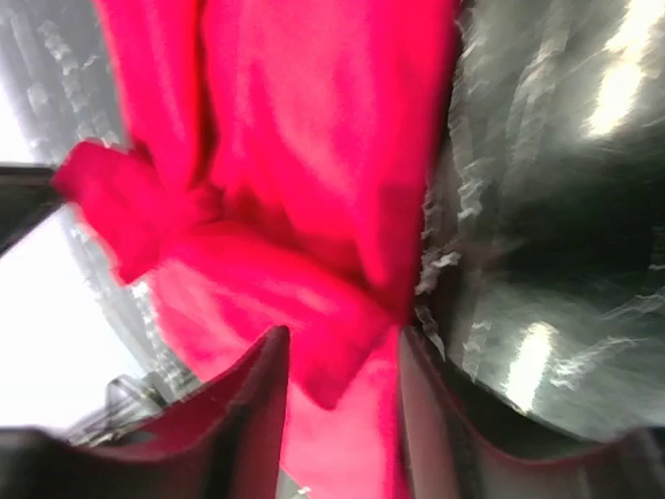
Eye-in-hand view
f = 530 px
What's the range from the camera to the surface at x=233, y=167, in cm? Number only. 20.4
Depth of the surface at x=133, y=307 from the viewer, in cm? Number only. 57.6
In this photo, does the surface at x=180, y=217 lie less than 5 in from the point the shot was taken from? Nope.
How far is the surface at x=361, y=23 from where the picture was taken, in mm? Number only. 125
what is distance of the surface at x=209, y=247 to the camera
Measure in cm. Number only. 20.7
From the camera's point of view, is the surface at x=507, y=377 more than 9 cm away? Yep.
